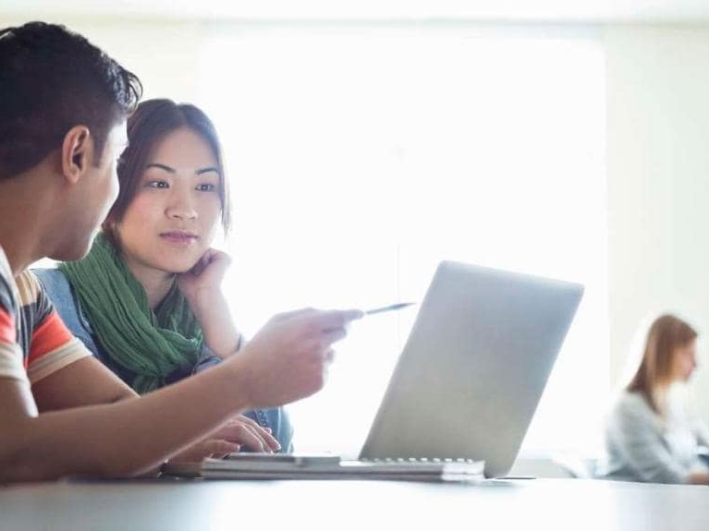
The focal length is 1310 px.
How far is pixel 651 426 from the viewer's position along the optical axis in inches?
180

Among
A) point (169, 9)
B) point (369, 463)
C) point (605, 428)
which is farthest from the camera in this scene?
point (169, 9)

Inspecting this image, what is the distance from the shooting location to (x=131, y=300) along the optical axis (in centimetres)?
236

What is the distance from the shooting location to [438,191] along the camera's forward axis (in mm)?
6444

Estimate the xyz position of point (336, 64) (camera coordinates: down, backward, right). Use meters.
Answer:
(-1.00, -6.52, -0.09)

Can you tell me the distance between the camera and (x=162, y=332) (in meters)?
2.34

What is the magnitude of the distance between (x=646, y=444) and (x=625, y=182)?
2288 millimetres

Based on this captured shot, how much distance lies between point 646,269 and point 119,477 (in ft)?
17.8

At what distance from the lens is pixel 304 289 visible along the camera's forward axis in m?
6.29

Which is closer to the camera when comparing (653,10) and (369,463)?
(369,463)

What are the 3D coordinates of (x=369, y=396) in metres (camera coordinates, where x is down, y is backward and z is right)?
(0.63, -6.32, 0.07)

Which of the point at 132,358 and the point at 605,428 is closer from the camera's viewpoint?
the point at 132,358

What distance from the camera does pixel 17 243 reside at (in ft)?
4.91

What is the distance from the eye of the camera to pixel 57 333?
1.77 m

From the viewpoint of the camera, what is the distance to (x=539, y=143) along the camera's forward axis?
6.44 meters

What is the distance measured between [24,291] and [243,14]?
4898mm

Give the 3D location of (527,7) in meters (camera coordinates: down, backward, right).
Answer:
(-1.25, -6.33, 0.83)

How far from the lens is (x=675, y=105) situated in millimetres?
6608

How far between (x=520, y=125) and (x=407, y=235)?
0.78 metres

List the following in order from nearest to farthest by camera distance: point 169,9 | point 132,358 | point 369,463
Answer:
point 369,463 → point 132,358 → point 169,9

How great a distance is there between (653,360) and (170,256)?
2738 millimetres

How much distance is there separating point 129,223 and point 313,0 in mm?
3938

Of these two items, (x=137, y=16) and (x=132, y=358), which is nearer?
(x=132, y=358)
